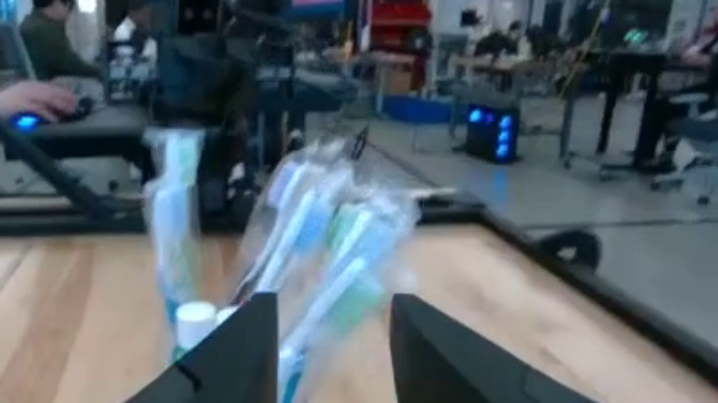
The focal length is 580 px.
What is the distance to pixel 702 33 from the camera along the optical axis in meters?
4.724

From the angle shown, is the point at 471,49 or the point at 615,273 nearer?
the point at 615,273

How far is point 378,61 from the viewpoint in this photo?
18.116 feet

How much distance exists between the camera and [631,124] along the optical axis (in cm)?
543.9

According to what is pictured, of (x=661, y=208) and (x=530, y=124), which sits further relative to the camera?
(x=530, y=124)

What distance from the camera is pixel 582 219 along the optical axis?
3837 millimetres

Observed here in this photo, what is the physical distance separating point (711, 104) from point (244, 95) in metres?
4.827

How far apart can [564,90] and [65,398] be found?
554.5 centimetres

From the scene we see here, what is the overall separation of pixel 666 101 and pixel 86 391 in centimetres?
517.8

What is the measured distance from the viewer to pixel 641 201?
14.250ft

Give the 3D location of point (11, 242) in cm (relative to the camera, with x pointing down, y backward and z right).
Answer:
(4.8, -62.8, -40.5)

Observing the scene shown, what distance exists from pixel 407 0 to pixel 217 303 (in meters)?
5.209

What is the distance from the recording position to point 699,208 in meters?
4.236

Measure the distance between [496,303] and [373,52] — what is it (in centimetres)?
513.9

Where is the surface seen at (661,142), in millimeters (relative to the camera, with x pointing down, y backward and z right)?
(-455, -4886, 2330)

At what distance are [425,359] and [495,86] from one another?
5631 mm

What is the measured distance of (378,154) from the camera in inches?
198.00

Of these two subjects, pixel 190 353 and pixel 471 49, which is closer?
pixel 190 353

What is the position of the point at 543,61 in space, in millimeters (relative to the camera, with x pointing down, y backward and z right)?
(-1222, -5395, 1592)

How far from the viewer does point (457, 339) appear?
0.085 meters

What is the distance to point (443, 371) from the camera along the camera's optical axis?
7.9cm

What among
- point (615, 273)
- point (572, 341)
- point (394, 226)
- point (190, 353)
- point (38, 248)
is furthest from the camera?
point (615, 273)

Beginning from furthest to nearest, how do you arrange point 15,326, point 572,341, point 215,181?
1. point 215,181
2. point 572,341
3. point 15,326
